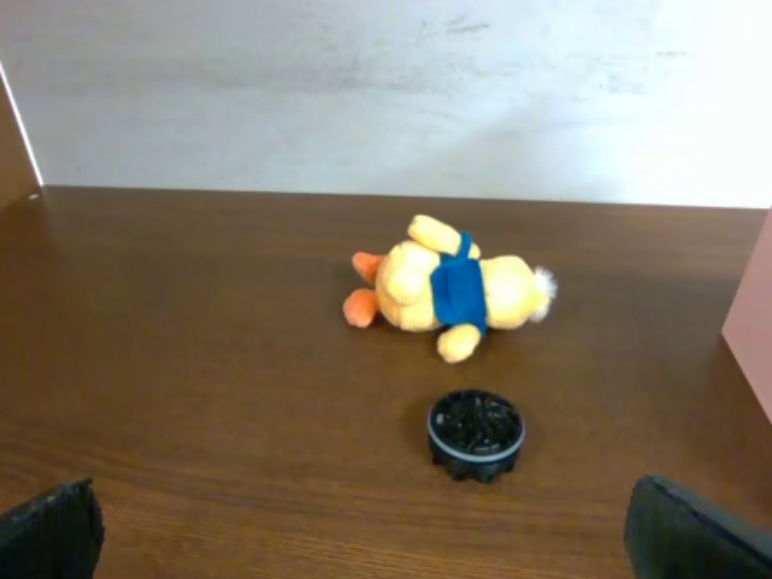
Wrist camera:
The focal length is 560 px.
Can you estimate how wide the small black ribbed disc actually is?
About 50 millimetres

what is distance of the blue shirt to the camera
About 372 millimetres

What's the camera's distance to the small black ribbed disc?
About 300 millimetres

